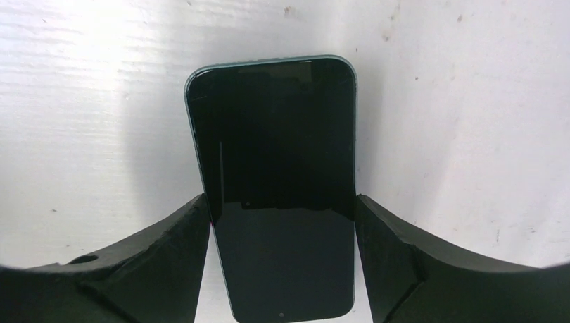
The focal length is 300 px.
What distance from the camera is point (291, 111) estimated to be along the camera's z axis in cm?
13.6

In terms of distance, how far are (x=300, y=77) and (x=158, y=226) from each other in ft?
0.267

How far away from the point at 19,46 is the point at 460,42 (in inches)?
8.63

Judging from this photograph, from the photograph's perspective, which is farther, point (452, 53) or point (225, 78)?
point (452, 53)

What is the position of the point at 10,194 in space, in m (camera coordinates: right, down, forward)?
(-0.144, 0.017, 0.158)

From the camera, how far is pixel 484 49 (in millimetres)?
170

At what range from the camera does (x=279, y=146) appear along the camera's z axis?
0.460 ft

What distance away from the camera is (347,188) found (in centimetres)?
15.4

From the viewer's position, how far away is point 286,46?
0.154 m

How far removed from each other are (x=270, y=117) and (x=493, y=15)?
0.450 feet

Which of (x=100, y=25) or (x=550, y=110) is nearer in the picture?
(x=100, y=25)

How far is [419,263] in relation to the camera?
0.076 m

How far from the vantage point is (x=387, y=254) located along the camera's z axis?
0.326 ft

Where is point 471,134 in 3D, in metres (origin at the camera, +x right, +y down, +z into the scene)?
(0.115, -0.017, 0.187)

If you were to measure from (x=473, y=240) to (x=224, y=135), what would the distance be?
0.192 meters

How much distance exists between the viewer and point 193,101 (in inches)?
5.09

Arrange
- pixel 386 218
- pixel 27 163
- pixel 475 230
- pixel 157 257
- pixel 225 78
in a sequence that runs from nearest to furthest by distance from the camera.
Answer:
pixel 157 257
pixel 386 218
pixel 225 78
pixel 27 163
pixel 475 230

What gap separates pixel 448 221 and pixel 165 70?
19.7cm

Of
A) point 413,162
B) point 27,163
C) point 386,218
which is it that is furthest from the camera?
point 413,162

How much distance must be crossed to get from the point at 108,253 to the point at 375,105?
0.145 metres

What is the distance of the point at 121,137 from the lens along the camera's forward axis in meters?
0.157

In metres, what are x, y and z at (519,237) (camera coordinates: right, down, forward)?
(0.173, 0.056, 0.221)

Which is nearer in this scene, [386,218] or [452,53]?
[386,218]
